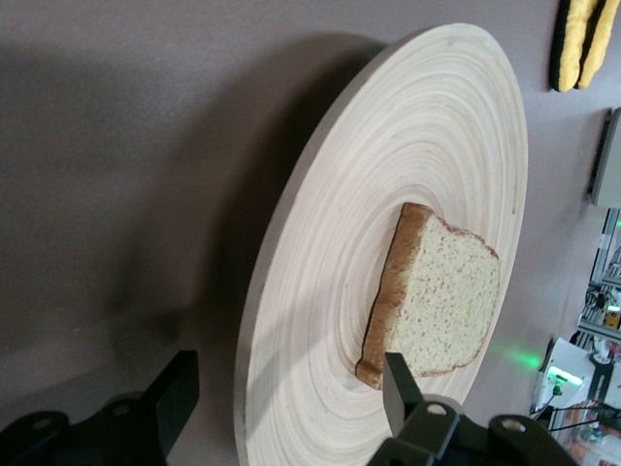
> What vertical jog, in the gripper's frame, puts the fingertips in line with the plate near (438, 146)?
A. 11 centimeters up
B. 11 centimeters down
A
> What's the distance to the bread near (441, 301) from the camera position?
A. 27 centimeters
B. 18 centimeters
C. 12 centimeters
A
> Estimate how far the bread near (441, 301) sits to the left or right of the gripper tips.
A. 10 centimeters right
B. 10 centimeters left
A
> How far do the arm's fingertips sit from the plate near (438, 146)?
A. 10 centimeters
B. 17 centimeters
B
